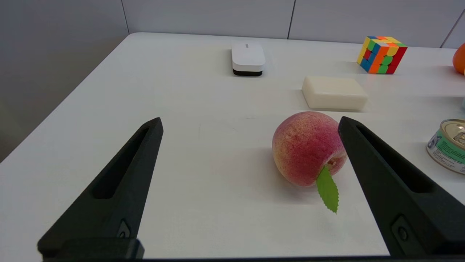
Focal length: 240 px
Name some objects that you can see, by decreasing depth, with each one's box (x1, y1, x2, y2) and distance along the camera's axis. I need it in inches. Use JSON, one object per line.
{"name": "colorful puzzle cube", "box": [357, 36, 407, 74], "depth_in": 17.5}
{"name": "white soap bar", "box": [302, 76, 368, 110], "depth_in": 13.6}
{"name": "green tin can", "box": [426, 119, 465, 174], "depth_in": 10.6}
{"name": "red peach", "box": [272, 111, 347, 187], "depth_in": 8.3}

